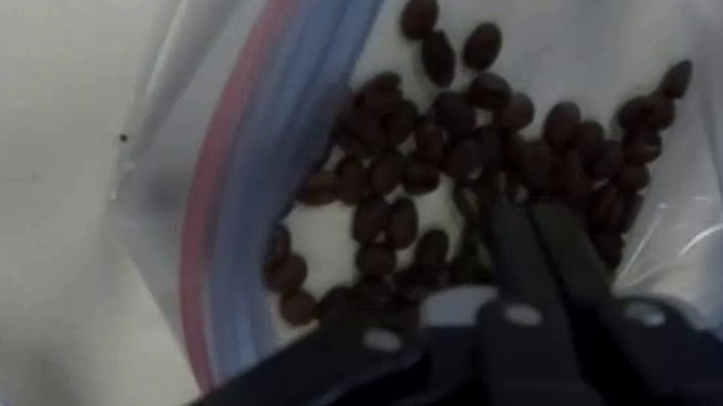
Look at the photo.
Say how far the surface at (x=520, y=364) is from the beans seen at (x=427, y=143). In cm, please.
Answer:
about 9.8 cm
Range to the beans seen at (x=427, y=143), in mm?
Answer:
about 208 mm
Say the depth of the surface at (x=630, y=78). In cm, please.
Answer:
about 23.1 cm
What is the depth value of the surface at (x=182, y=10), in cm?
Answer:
about 17.7 cm
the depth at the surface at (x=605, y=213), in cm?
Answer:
about 23.4 cm
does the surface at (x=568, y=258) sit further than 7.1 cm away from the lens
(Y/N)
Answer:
Y
